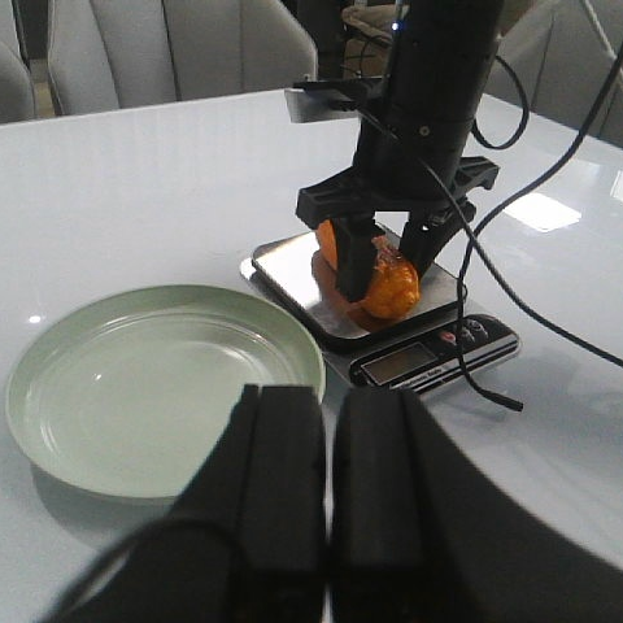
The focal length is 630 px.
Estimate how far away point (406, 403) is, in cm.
10.3
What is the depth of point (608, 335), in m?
0.54
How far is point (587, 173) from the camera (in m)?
0.83
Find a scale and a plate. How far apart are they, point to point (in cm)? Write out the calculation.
Scale: at (412, 353), depth: about 45.9 cm
Plate: at (123, 395), depth: about 42.6 cm
Difference in the image plane: about 19.8 cm
Depth difference = 45.9 - 42.6 = 3.3 cm
Straight-line distance = sqrt(difference in the image plane^2 + depth difference^2) = sqrt(19.8^2 + 3.3^2) = 20.1 cm
